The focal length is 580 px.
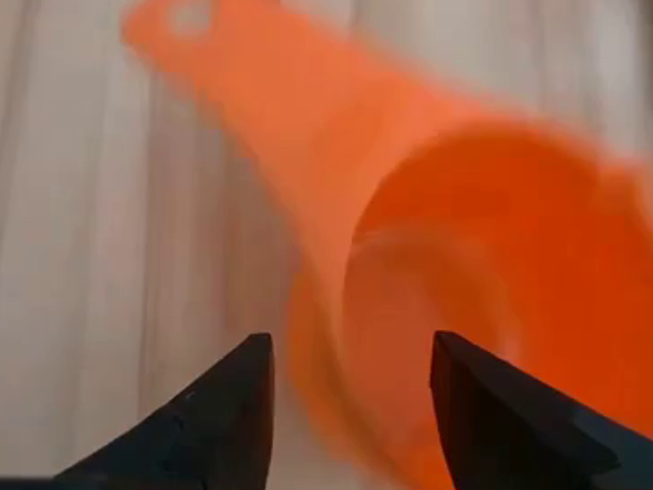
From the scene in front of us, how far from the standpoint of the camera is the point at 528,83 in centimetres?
19.7

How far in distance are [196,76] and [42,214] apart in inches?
2.22

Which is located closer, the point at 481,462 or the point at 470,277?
the point at 481,462

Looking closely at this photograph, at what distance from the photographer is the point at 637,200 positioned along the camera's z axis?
131 millimetres

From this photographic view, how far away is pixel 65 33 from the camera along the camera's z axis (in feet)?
0.488

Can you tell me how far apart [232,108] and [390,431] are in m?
0.093

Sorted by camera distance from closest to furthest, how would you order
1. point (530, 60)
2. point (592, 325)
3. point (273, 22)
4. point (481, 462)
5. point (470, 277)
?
1. point (481, 462)
2. point (273, 22)
3. point (592, 325)
4. point (470, 277)
5. point (530, 60)

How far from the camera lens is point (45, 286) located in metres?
0.135

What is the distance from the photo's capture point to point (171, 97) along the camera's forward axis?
155 mm

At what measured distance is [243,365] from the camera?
0.287 feet

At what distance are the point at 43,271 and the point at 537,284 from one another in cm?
12.2

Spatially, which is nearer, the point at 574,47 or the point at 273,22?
the point at 273,22

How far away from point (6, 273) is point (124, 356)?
3.4cm

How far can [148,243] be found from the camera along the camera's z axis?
145 mm

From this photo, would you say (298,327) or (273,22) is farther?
(298,327)

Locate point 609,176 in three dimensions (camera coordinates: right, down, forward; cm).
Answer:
(6.3, -1.5, 13.2)

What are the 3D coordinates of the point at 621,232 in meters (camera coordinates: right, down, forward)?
(0.067, -0.003, 0.134)

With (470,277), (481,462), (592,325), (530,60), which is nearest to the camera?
(481,462)

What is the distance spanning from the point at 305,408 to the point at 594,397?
6.9 cm

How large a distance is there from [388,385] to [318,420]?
0.021 meters

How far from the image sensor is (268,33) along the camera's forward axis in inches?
4.63

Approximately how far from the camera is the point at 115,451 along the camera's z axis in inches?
2.41

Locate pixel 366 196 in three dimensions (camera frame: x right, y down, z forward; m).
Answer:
(0.008, -0.009, 0.112)
